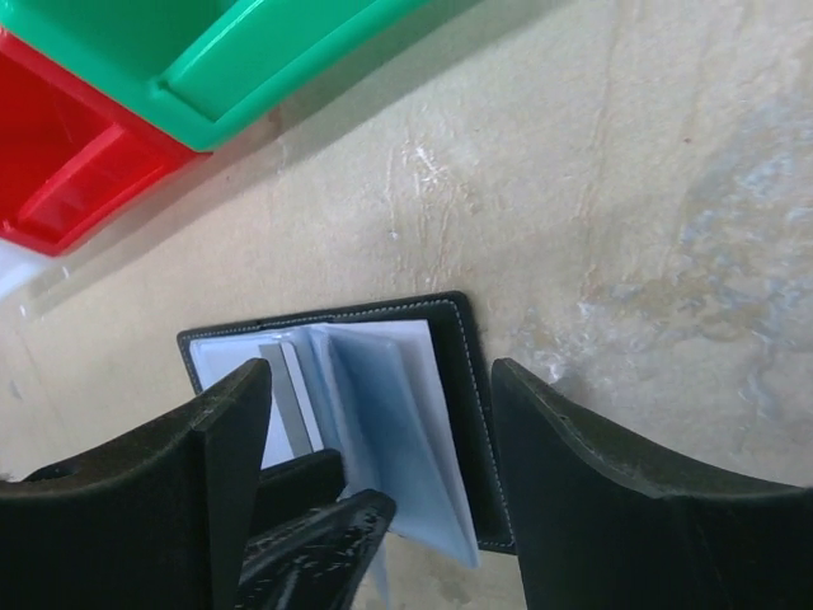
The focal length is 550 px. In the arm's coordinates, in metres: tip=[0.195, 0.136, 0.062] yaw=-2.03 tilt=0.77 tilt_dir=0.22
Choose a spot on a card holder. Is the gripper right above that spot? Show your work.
Card holder: pixel (445, 310)
Going straight down, the gripper lands at: (459, 318)
Gap right in the image ≈ -0.006 m
Gap up in the image ≈ 0.001 m
Image right, in the arm's axes = (cos(yaw), sin(yaw)) = (cos(-2.03), sin(-2.03)) = (-0.443, -0.896)
Image up, in the arm's axes = (-sin(yaw), cos(yaw)) = (0.896, -0.443)
Move = gap right * image right + gap up * image up = -0.006 * (-0.443, -0.896) + 0.001 * (0.896, -0.443) = (0.004, 0.005) m
Target = tip + move = (0.195, 0.136) + (0.004, 0.005) = (0.199, 0.141) m
Distance to move = sqrt(0.004^2 + 0.005^2) = 0.006 m
Lined up (within 0.02 m)? 0.006 < 0.02, so yes
